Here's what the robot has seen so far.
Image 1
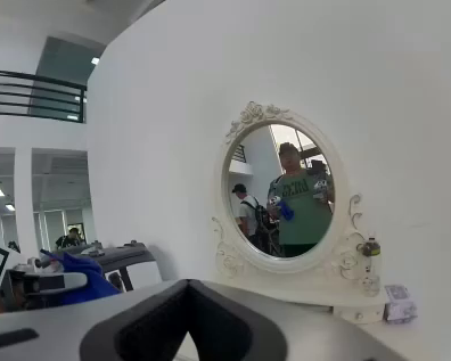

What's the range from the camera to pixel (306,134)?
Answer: 64.3 cm
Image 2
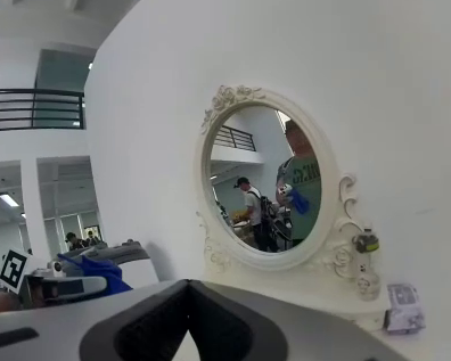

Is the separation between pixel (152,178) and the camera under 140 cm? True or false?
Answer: true
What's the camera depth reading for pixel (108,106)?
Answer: 141.3 cm
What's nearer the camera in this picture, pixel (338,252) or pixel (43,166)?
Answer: pixel (338,252)
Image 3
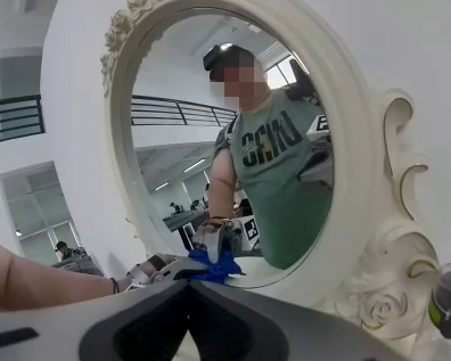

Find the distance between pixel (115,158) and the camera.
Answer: 40.8 cm
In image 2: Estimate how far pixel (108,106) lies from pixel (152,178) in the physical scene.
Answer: 109.1 cm
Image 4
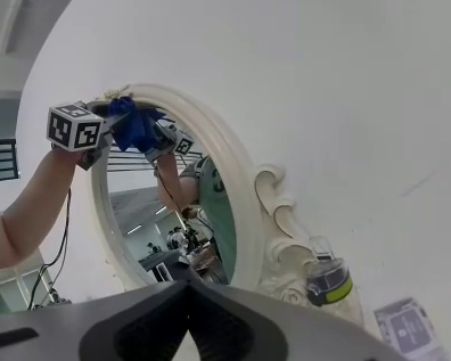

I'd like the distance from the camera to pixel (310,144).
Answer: 28.2 cm
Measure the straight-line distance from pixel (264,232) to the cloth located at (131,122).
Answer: 37.6 cm
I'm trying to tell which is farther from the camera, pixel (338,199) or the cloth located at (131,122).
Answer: the cloth located at (131,122)
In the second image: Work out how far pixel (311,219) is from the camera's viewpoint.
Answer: 53.5 cm
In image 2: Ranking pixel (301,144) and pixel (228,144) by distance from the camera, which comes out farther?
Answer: pixel (228,144)
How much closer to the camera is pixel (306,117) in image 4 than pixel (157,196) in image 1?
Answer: 77.7 cm
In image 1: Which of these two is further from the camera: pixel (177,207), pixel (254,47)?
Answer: pixel (177,207)
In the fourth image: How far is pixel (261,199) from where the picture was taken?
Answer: 28.0 cm
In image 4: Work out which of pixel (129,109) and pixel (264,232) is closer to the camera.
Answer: pixel (264,232)
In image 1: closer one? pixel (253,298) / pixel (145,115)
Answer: pixel (253,298)
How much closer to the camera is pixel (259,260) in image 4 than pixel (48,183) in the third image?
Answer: 159.7 cm
